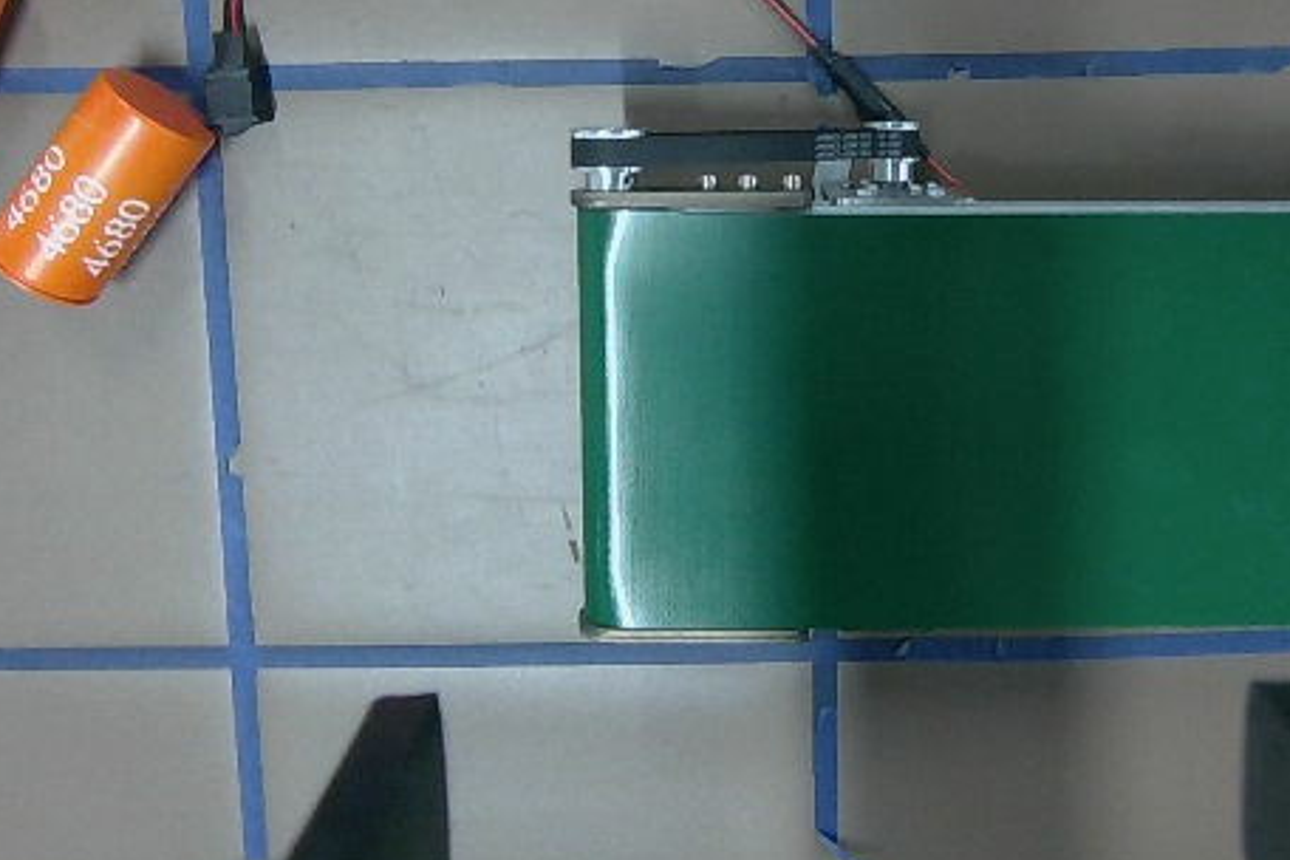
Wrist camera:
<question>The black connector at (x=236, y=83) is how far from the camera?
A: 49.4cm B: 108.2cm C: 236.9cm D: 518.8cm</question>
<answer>A</answer>
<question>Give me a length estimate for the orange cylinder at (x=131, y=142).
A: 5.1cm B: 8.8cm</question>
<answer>B</answer>
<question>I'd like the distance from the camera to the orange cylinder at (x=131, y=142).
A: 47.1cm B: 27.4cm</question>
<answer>A</answer>
